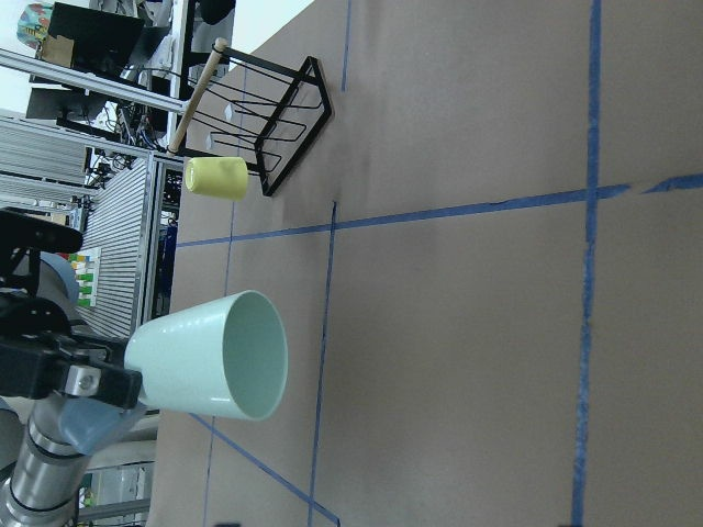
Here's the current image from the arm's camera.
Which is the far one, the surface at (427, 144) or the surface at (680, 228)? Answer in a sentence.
Depth comparison of the surface at (427, 144) and the surface at (680, 228): the farther is the surface at (427, 144).
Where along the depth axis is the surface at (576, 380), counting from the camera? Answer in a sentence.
From the look of it, the surface at (576, 380) is 42.1 cm from the camera.
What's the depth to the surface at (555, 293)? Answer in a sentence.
The camera's distance to the surface at (555, 293) comes out to 44.4 cm.
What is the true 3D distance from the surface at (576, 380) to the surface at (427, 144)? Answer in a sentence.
In the real scene, the surface at (576, 380) and the surface at (427, 144) are separated by 31.3 cm, point to point.
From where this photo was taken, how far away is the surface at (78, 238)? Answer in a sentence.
The camera is separated from the surface at (78, 238) by 42.0 cm.
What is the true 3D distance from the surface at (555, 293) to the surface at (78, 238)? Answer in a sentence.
A straight line from the surface at (555, 293) to the surface at (78, 238) would be 40.8 cm long.
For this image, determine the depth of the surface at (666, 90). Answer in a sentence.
The estimated depth of the surface at (666, 90) from the camera is 38.4 cm.
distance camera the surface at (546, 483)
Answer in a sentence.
The distance from the camera to the surface at (546, 483) is 43.4 cm.
